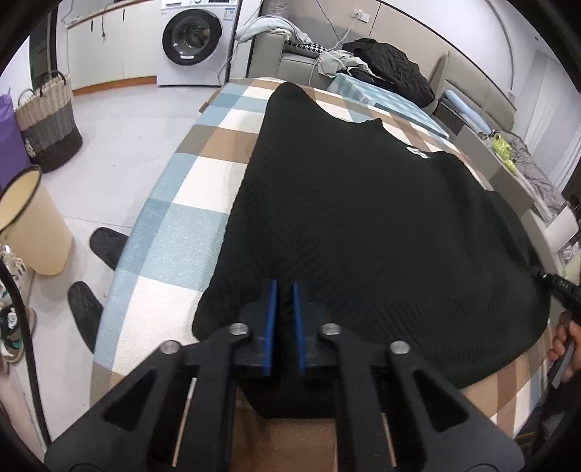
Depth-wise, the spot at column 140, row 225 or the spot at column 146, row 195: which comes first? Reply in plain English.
Looks like the spot at column 140, row 225.

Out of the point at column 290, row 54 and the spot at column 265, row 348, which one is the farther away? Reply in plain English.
The point at column 290, row 54, by depth.

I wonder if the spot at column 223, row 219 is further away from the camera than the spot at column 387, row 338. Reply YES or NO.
YES

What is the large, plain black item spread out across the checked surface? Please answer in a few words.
A piece of black fabric

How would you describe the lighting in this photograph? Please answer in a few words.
Bright indoor lighting

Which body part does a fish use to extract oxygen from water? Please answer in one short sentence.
A fish uses its gills to extract oxygen from water.

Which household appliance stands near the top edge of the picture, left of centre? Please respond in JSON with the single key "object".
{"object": "washing machine"}

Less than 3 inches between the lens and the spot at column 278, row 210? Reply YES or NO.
NO

